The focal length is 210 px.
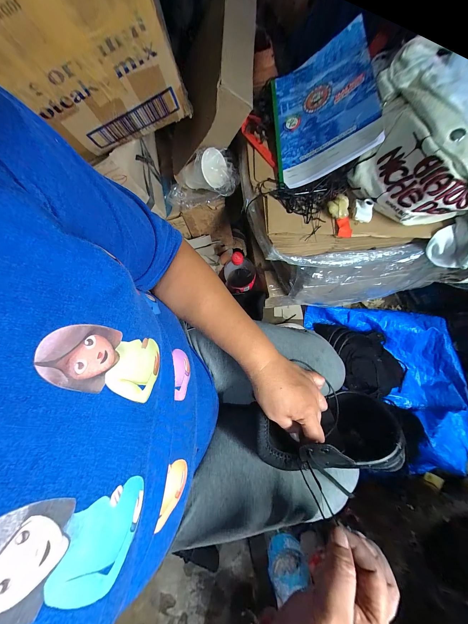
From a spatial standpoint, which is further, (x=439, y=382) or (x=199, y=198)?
(x=439, y=382)

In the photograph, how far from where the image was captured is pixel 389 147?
1.104ft

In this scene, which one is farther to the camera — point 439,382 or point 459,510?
point 439,382

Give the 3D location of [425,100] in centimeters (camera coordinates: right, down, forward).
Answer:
(25.7, -28.4, 28.9)

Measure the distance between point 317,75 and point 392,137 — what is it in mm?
202

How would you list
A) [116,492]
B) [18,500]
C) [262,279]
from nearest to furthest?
[18,500] → [116,492] → [262,279]

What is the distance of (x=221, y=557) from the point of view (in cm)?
58.5

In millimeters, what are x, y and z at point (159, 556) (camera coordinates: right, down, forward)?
(-66, 215, 187)

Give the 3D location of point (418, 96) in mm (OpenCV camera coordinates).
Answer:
(251, -293, 293)

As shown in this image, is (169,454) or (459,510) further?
(459,510)

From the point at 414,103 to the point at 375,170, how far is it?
8.1cm

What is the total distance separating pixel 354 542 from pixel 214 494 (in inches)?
5.99

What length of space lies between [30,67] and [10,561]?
471mm

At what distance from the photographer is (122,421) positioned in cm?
14.5

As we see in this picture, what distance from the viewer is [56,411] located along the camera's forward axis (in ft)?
0.405

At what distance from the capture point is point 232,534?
26.8cm

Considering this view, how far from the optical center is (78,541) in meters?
0.112

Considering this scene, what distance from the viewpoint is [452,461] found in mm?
569

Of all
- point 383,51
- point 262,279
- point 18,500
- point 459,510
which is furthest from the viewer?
point 262,279

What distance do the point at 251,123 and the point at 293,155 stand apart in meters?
0.112

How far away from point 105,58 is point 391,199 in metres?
0.454

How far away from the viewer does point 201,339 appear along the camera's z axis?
32.8cm

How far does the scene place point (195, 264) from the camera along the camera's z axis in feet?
0.886
